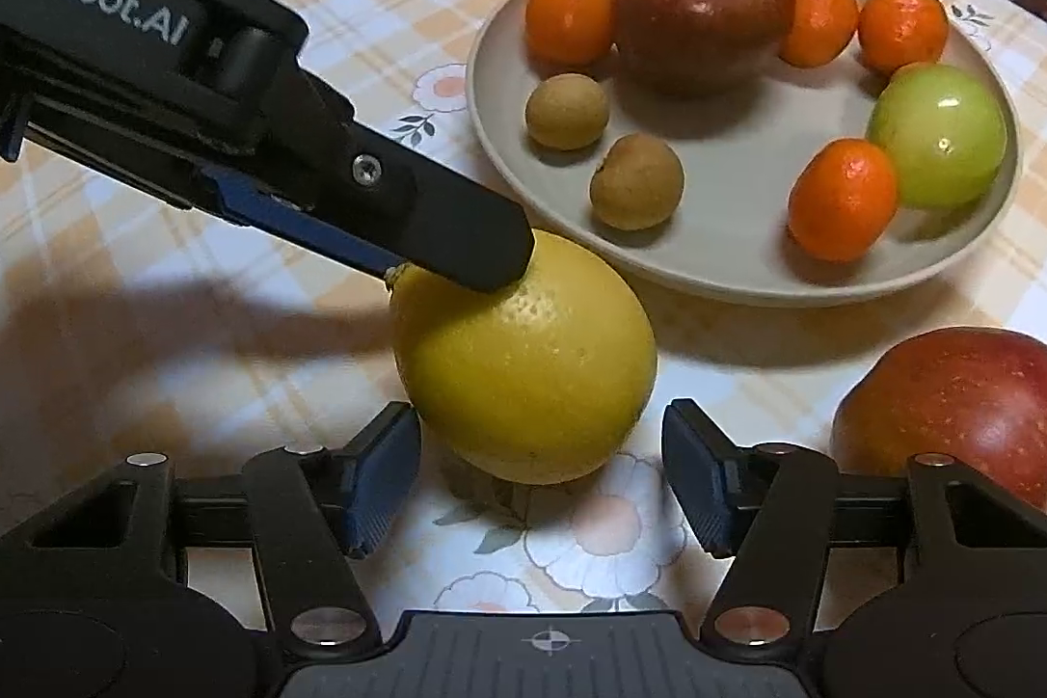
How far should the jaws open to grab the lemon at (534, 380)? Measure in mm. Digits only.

48

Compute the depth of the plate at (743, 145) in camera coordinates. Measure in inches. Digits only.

9.5

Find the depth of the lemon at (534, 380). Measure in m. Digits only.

0.123

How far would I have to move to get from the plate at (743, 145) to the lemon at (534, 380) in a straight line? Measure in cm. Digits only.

14.9

